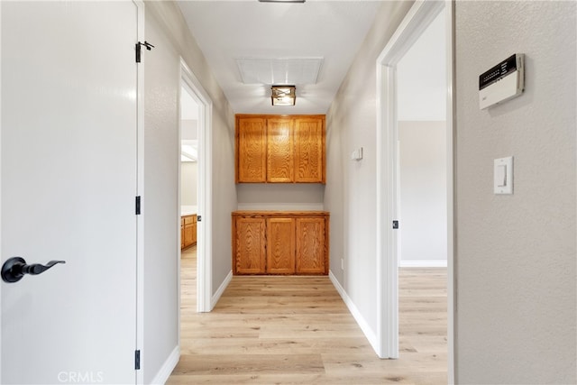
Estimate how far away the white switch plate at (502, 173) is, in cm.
88.9
